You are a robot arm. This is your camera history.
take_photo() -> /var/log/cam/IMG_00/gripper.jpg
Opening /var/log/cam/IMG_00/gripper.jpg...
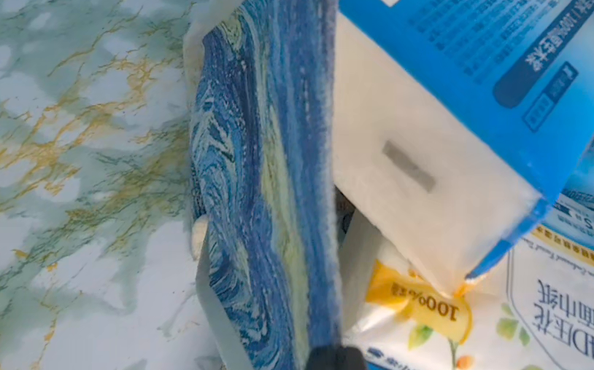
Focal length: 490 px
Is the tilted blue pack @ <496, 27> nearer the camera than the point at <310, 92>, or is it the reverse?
point at <310, 92>

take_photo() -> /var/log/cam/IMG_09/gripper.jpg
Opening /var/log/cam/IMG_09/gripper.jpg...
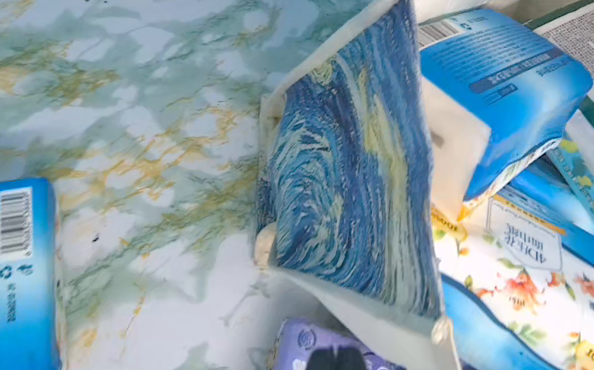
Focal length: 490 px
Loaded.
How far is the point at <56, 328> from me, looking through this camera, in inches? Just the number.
14.4

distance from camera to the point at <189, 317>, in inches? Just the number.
17.3

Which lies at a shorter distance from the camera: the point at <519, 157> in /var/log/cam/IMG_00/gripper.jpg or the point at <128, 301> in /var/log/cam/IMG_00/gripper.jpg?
point at <519, 157> in /var/log/cam/IMG_00/gripper.jpg

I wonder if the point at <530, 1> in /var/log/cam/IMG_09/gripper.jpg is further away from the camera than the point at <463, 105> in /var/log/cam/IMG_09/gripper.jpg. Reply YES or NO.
YES

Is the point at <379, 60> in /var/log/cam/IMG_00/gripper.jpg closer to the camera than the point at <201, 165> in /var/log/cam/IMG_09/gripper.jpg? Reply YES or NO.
YES

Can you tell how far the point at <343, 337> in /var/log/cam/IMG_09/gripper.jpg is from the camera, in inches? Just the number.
15.8

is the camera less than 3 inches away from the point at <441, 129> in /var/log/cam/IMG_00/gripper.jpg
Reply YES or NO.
NO

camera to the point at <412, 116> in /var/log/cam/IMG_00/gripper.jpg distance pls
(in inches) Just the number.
5.4

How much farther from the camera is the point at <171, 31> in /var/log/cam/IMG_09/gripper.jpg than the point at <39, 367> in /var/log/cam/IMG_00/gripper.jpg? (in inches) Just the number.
5.7

